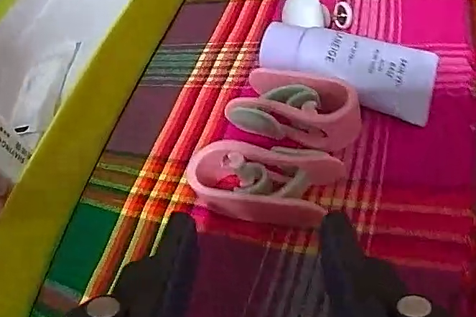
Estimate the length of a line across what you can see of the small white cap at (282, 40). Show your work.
Real size ≈ 1.9 cm
Edges: (277, 70), (285, 24)
Size in the image = √((285 − 277)² + (70 − 24)²) = 47 px
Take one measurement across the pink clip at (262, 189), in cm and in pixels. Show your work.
Real size ≈ 2.4 cm
Edges: (259, 221), (268, 149)
Size in the image = √((268 − 259)² + (221 − 149)²) = 73 px
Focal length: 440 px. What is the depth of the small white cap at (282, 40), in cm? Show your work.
Depth = focal length × real size / size in the image = 440 × 1.9 / 47 = 17.8 cm
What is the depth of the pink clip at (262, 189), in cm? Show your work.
Depth = focal length × real size / size in the image = 440 × 2.4 / 73 = 14.5 cm
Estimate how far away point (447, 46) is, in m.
0.17
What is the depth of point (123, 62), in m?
0.20
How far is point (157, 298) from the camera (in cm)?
8.2
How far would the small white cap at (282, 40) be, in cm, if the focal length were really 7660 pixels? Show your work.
Depth = focal length × real size / size in the image = 7660 × 1.9 / 47 = 309.7 cm
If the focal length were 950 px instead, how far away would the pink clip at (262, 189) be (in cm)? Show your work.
Depth = focal length × real size / size in the image = 950 × 2.4 / 73 = 31.2 cm
